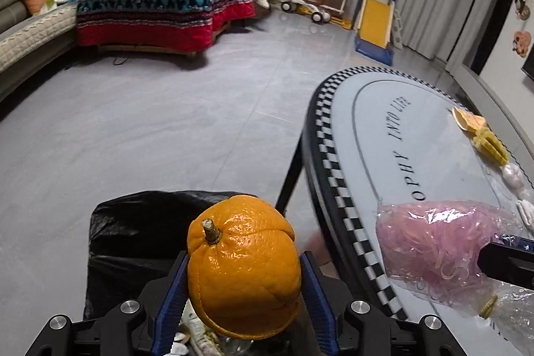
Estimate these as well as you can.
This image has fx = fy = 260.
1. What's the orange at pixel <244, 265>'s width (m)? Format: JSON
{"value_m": 0.046}
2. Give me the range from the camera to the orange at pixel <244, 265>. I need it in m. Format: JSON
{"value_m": 0.094}
